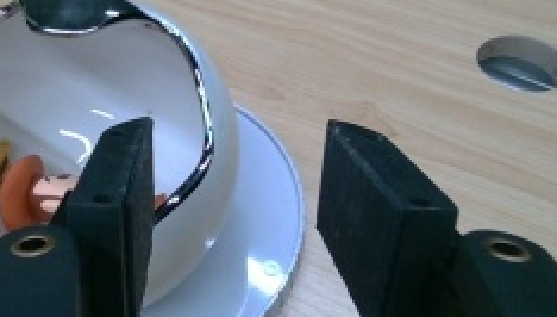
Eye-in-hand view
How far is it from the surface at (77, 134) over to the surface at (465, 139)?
20.4 cm
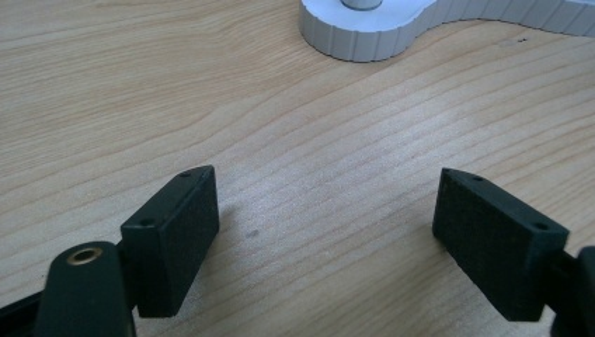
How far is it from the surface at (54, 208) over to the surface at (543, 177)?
17.1 cm
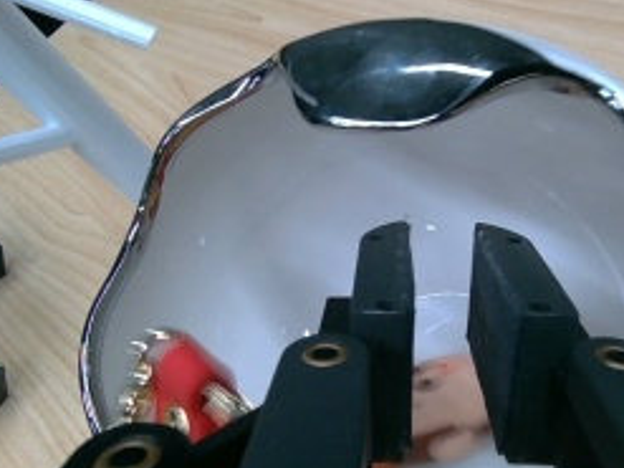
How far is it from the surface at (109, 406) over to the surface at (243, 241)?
4.9 cm
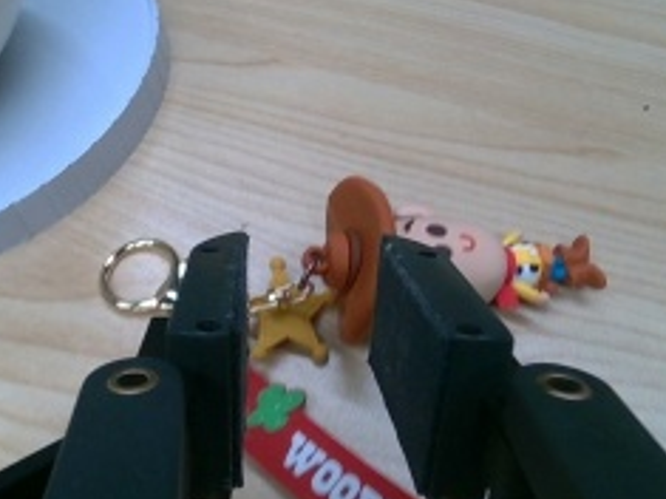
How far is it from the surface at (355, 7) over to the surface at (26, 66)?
12.0 cm
